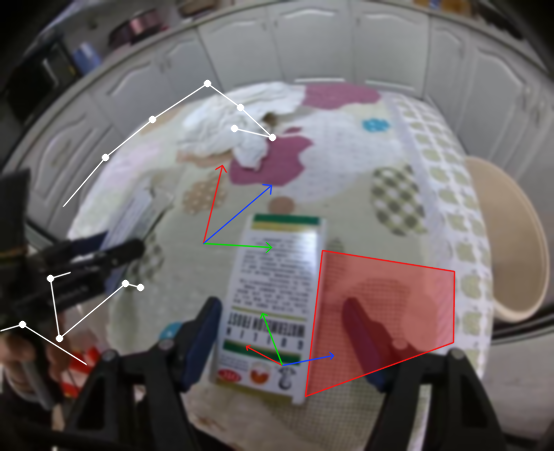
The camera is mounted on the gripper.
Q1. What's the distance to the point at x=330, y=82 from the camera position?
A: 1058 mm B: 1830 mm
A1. A

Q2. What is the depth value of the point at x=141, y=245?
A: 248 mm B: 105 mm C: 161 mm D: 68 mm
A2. C

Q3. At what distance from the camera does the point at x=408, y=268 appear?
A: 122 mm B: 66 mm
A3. A

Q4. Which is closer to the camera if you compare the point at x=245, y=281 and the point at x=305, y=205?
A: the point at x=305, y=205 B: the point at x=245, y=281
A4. B

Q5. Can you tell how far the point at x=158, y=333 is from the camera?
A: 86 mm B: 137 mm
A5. B

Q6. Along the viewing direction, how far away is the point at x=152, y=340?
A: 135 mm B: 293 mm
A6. A

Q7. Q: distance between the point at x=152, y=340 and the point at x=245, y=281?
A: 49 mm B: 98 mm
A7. B

